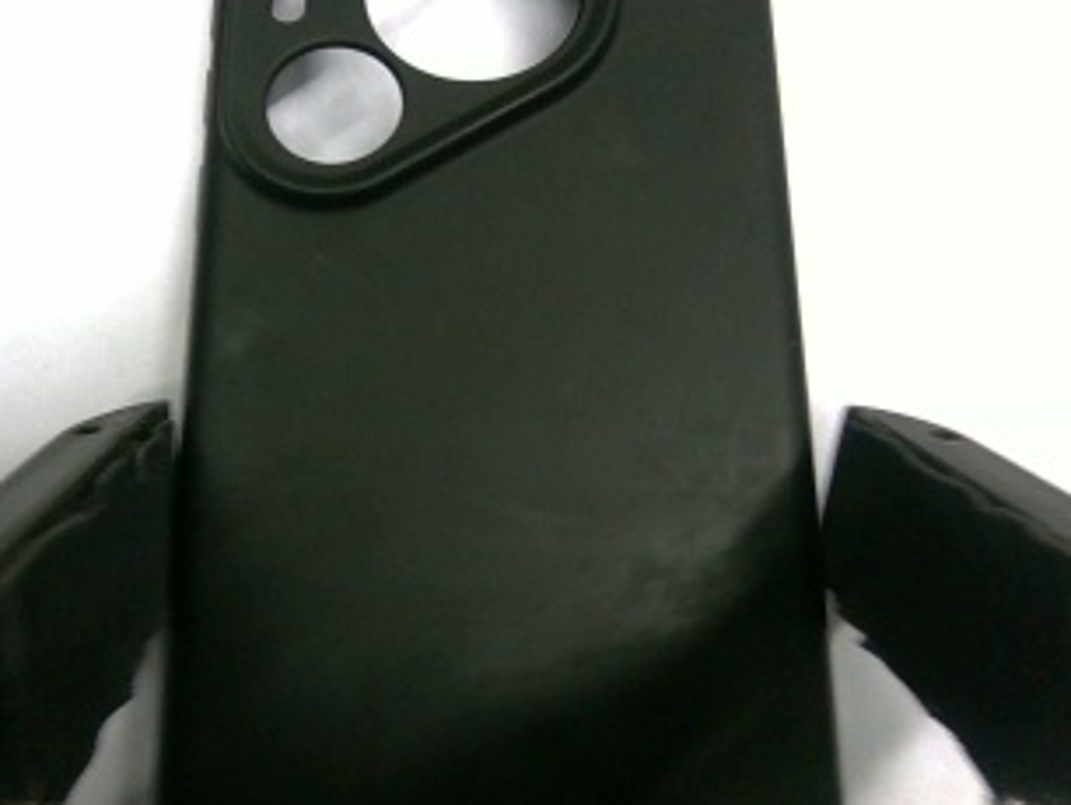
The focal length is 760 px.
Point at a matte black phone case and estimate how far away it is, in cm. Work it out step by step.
Position in the image: (498, 652)
Edges: (187, 420), (806, 420)
Size in pixels = 806 - 187 = 619 px
Real size ≈ 7.1 cm
Depth = focal length · real size / size in pixels = 760 · 7.1 / 619 = 8.7 cm
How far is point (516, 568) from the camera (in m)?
0.085
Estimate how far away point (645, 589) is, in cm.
8.4
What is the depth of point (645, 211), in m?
0.098
